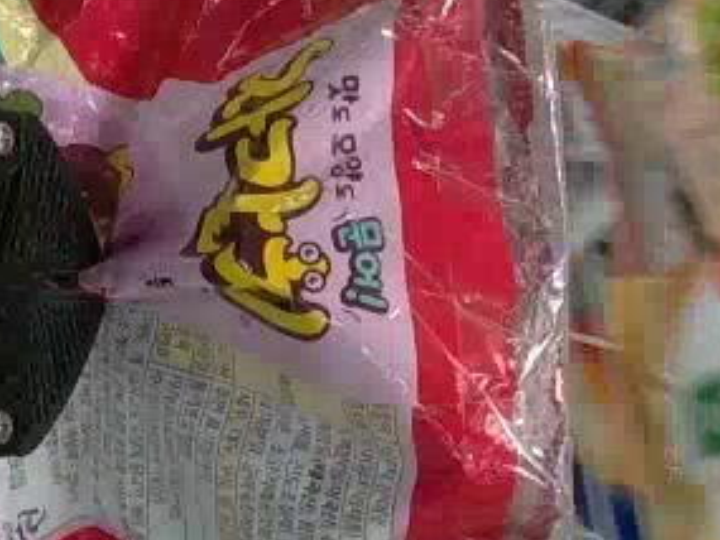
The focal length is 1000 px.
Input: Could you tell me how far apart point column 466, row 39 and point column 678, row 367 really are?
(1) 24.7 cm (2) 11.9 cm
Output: (1) 24.7 cm
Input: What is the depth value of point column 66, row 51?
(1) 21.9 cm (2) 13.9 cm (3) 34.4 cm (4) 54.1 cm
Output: (1) 21.9 cm
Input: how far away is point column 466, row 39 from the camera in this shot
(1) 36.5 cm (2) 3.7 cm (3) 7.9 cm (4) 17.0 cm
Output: (4) 17.0 cm
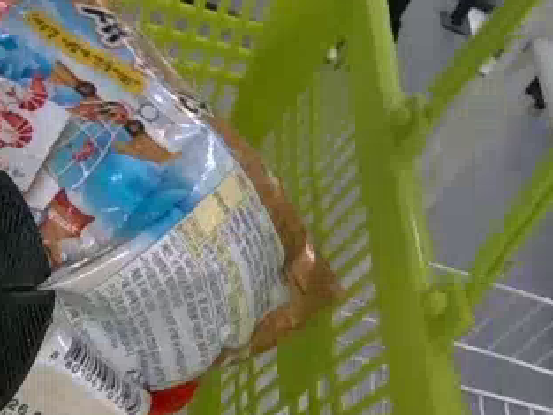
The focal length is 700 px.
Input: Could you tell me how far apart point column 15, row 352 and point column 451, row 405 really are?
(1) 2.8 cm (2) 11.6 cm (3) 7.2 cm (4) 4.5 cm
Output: (2) 11.6 cm
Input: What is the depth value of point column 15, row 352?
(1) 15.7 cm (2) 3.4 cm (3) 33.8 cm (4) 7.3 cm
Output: (1) 15.7 cm
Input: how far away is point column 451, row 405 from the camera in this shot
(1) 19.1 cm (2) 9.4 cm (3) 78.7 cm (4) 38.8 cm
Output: (1) 19.1 cm
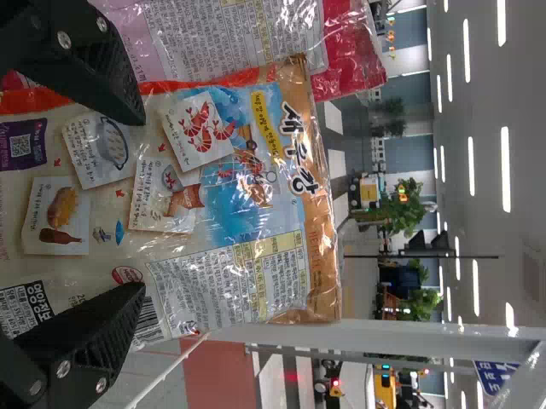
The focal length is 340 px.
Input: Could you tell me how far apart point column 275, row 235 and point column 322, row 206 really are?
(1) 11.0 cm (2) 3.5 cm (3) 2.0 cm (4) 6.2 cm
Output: (2) 3.5 cm
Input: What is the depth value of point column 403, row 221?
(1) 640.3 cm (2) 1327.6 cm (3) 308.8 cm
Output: (1) 640.3 cm
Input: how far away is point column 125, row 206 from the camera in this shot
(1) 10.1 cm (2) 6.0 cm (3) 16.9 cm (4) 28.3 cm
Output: (3) 16.9 cm
